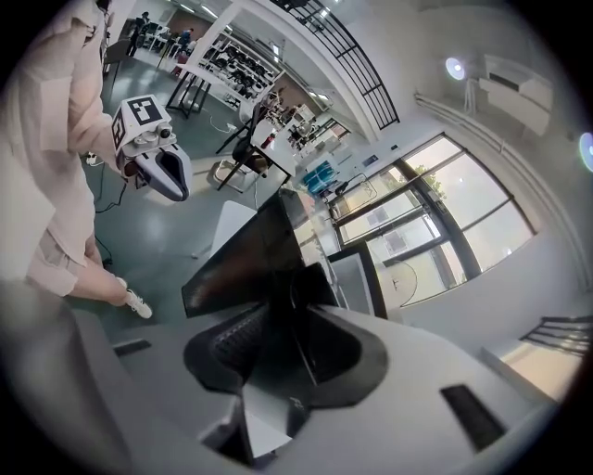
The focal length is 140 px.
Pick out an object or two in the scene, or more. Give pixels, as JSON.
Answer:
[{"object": "door", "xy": [245, 261]}]

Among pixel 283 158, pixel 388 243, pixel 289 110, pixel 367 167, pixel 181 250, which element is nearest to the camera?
pixel 181 250

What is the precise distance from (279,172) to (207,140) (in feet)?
5.625

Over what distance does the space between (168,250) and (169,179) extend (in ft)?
3.750

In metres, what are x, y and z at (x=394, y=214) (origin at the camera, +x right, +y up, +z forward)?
(2.574, 0.497, 2.917)

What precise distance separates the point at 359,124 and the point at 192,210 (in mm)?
4763

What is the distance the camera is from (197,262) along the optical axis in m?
1.113

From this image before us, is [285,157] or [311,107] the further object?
[311,107]

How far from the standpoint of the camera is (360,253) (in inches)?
10.47

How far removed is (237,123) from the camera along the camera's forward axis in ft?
4.902

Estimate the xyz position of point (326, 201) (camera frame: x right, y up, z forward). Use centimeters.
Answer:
(129.3, 113.4, 458.8)

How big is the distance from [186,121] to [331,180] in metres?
3.659

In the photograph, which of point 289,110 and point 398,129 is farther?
point 289,110

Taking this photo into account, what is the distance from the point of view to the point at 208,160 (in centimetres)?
168.4

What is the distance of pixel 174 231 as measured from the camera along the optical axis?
1.049 m

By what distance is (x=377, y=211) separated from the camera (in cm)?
326.8

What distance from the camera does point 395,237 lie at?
276.3 centimetres

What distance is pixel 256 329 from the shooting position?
7.7cm
